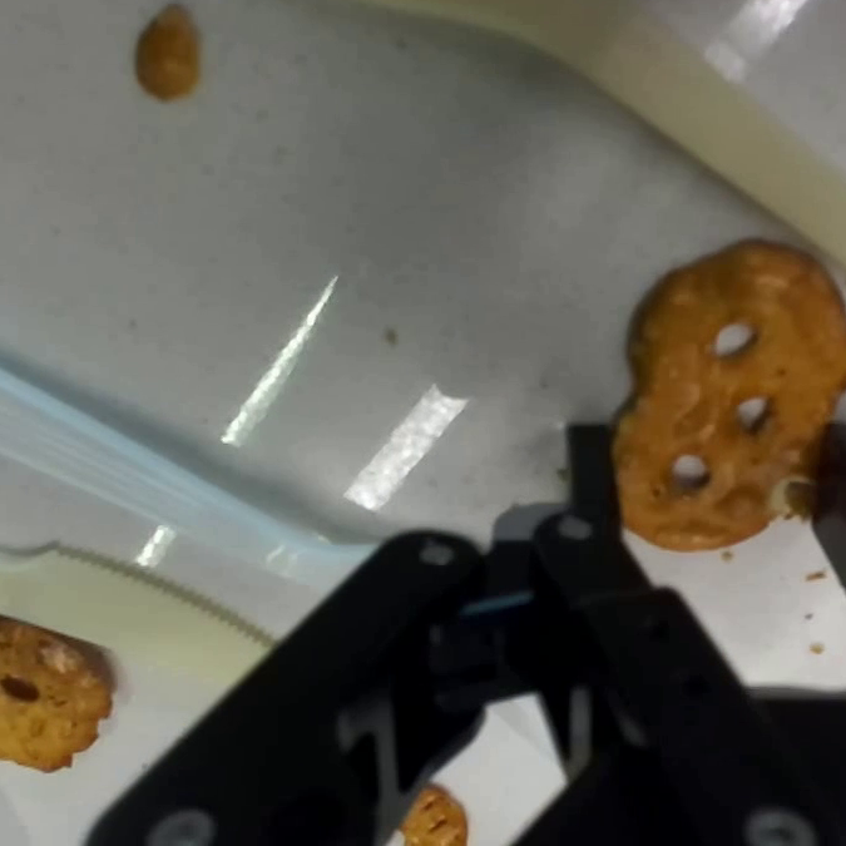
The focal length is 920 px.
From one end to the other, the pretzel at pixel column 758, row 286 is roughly 0.06 m.
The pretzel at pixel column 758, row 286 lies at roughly 0.15 m from the camera.
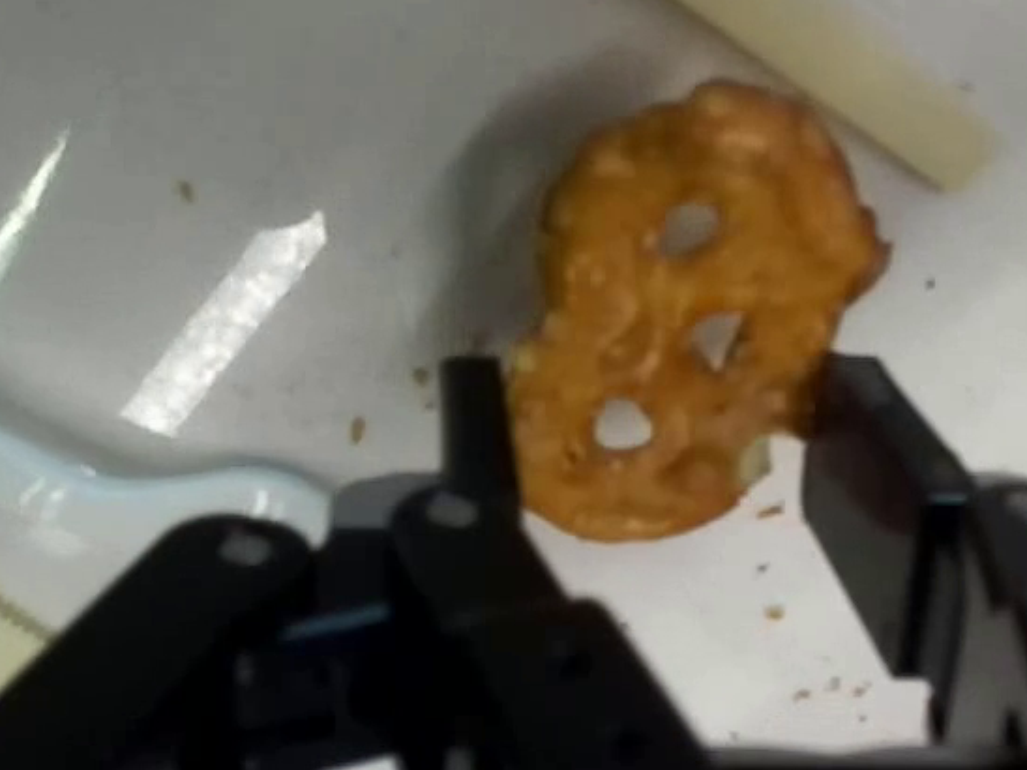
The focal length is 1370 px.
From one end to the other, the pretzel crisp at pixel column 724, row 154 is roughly 0.06 m.
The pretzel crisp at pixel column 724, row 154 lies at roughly 0.15 m from the camera.
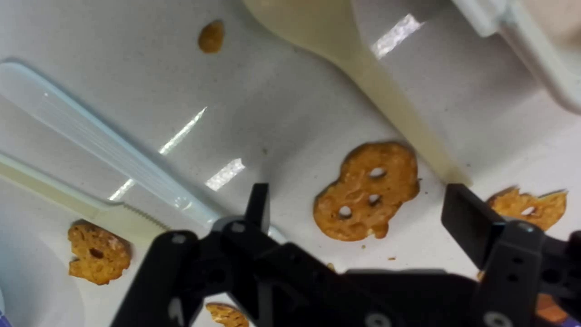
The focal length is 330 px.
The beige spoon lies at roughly 0.13 m from the camera.
